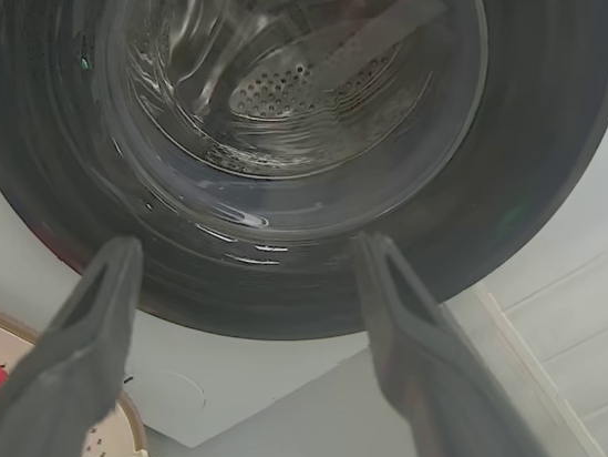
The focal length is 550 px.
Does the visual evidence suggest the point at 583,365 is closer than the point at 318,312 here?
No

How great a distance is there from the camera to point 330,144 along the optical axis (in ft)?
1.703

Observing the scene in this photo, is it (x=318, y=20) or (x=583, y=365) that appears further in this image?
(x=583, y=365)

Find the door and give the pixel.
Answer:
(564,54)

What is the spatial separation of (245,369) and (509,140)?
1.278 ft

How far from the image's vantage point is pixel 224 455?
83.1cm

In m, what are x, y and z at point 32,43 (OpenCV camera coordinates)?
(-0.193, -0.131, 0.371)

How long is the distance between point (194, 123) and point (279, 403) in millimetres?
674

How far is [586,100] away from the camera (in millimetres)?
411

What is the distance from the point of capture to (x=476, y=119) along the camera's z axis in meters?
0.448

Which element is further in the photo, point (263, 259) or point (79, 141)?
point (263, 259)

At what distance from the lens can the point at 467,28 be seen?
0.411m

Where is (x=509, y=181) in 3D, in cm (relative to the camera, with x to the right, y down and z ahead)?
(17.0, -3.9, 46.2)

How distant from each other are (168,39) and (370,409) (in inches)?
41.16

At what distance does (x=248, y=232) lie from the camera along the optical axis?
0.519 metres

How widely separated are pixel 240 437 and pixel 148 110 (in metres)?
0.599

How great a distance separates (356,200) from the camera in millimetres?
536

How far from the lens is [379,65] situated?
18.11 inches
